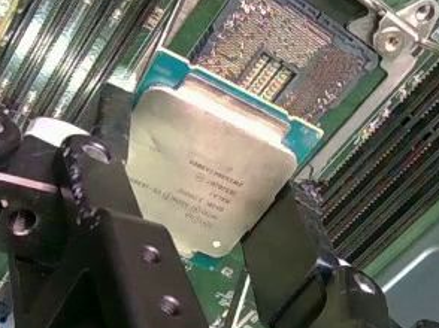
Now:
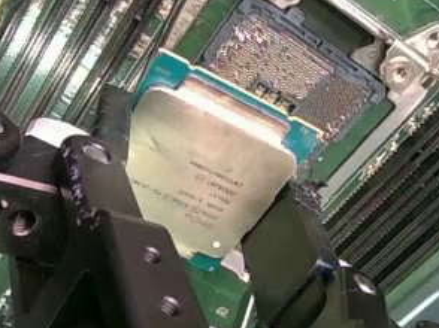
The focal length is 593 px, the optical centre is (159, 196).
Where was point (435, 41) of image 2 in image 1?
[423, 13]
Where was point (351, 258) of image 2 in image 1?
[347, 221]
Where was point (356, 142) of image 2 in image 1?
[351, 108]
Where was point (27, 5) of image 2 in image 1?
out of view
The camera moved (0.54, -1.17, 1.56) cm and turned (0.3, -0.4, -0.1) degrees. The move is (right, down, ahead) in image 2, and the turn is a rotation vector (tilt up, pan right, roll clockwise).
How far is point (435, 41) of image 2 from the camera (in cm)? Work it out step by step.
Same point in image 1: (423, 13)
Lens distortion: small
With the camera's turn undone = (423, 13) rotated by (-0.3, 0.4, 0.1) degrees = (428, 16)
Disparity in y = 16 - 41 = -25 px
Pixels from centre = 16 - 196 = -180 px
Depth = (focal length * move down - pixels from centre * move ahead) / disparity = (593 * (-1.17) - (-180) * 1.56) / (-25) = (-693.81 - (-280.8)) / (-25) = -413.01 / (-25) = 16.5 cm
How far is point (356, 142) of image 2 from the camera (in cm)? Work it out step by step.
Same point in image 1: (351, 108)
Lens distortion: small
With the camera's turn undone = (351, 108) rotated by (-0.3, 0.4, 0.1) degrees = (356, 111)
Disparity in y = 111 - 142 = -31 px
Pixels from centre = 111 - 196 = -85 px
Depth = (focal length * move down - pixels from centre * move ahead) / disparity = (593 * (-1.17) - (-85) * 1.56) / (-31) = (-693.81 - (-132.6)) / (-31) = -561.21 / (-31) = 18.1 cm
